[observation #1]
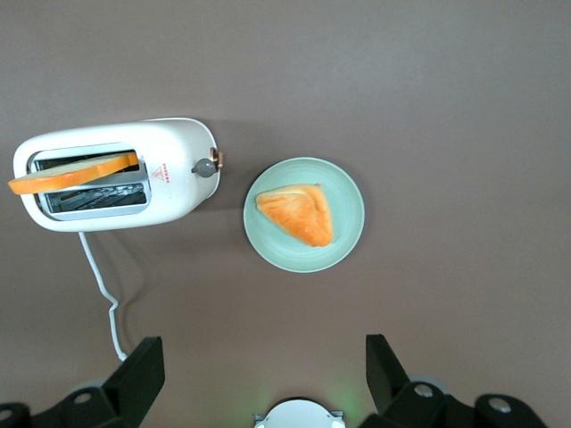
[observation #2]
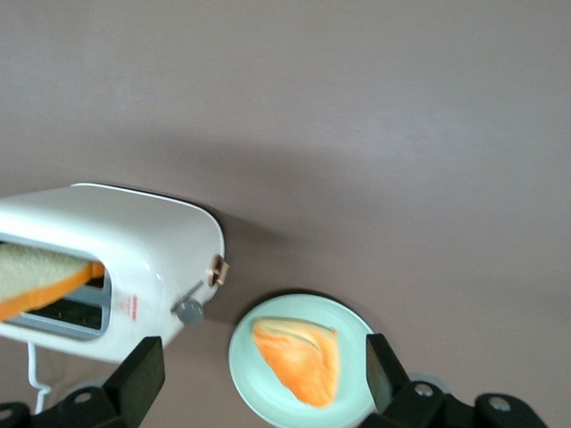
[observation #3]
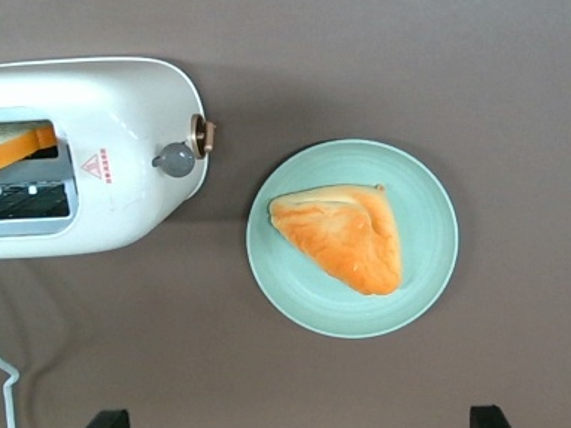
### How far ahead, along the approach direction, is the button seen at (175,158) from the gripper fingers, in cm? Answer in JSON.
{"result_cm": 25.0}

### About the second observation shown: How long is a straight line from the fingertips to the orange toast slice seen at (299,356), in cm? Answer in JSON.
{"result_cm": 28.5}

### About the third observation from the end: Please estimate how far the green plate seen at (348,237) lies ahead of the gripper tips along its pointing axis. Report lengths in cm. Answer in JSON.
{"result_cm": 43.4}

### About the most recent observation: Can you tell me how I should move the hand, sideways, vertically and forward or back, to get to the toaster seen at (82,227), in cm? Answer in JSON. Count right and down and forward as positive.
{"right_cm": -17.1, "down_cm": -0.7, "forward_cm": 24.4}

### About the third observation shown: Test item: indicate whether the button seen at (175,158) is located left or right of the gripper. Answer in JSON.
{"result": "left"}

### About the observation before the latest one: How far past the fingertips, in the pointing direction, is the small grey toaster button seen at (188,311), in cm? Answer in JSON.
{"result_cm": 14.8}

